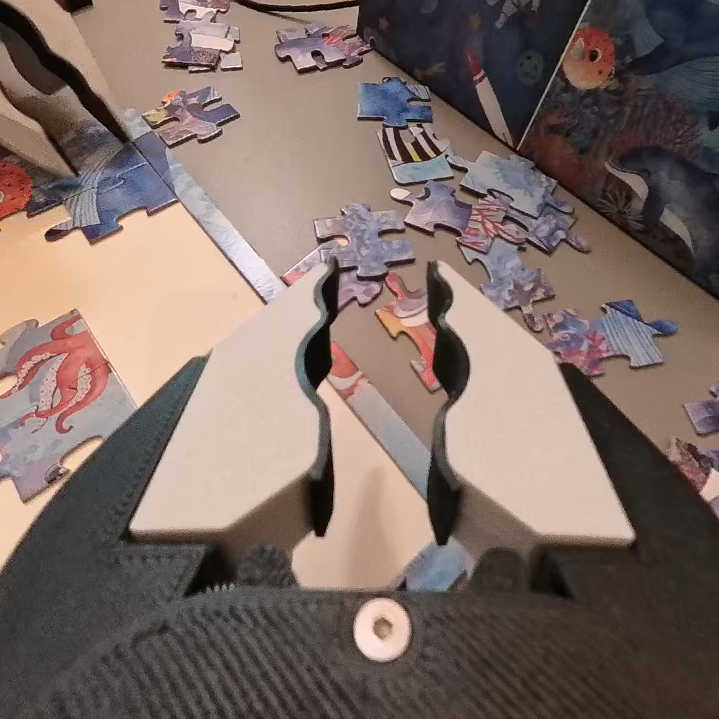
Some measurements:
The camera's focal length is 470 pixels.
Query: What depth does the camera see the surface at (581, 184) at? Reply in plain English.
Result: The camera sees the surface at (581, 184) at a depth of 24.2cm.
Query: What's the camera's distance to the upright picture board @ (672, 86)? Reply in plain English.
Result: From the look of it, the upright picture board @ (672, 86) is 18.6cm from the camera.
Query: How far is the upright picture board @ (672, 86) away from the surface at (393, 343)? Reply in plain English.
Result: The direct distance between the upright picture board @ (672, 86) and the surface at (393, 343) works out to 16.9cm.
